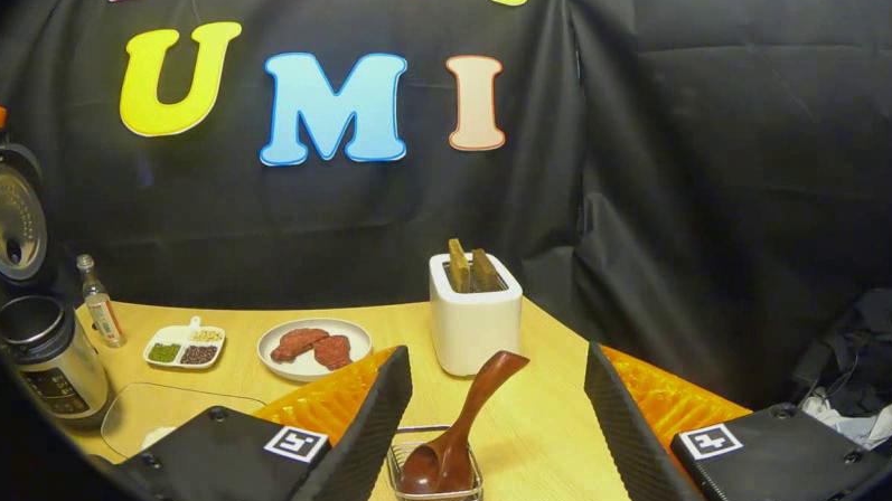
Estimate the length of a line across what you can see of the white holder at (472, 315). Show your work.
Real span: about 12.4 cm
Edge pixels: (432, 315), (519, 311)
Span in the image = sqrt((519 - 432)^2 + (315 - 311)^2) = 87 px
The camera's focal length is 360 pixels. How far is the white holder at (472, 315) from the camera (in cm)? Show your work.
Depth = focal length * real span / span in the image = 360 * 12.4 / 87 = 51.3 cm
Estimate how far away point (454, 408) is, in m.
0.419
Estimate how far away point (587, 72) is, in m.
1.089
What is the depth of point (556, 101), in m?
1.069
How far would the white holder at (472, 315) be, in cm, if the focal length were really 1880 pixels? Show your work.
Depth = focal length * real span / span in the image = 1880 * 12.4 / 87 = 268.0 cm
